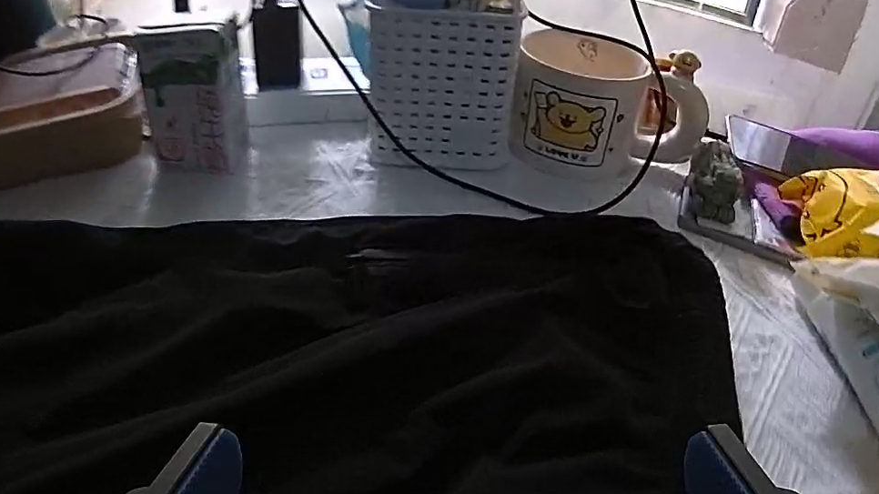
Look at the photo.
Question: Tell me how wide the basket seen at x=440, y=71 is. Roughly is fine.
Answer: 94 mm

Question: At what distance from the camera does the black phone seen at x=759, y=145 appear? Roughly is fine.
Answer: 423 mm

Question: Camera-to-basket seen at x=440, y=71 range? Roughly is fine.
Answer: 346 mm

